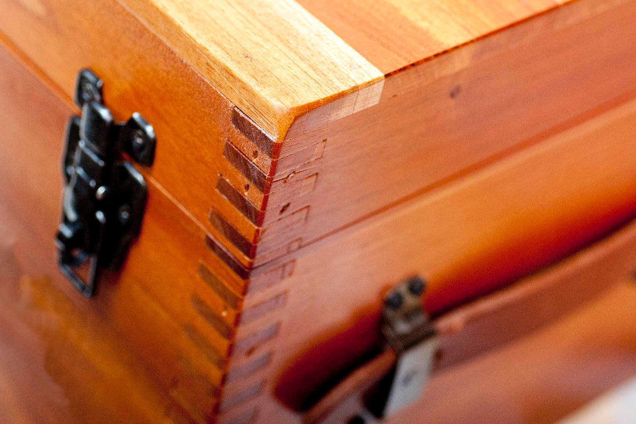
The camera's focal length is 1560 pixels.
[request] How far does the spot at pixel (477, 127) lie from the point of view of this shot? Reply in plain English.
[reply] That's 16.3 in.
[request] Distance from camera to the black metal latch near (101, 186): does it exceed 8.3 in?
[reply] Yes.
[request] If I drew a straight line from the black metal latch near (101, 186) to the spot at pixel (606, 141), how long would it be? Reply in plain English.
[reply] Close to 6.1 in.
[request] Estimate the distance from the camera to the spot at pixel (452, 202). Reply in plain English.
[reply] That's 17.1 in.
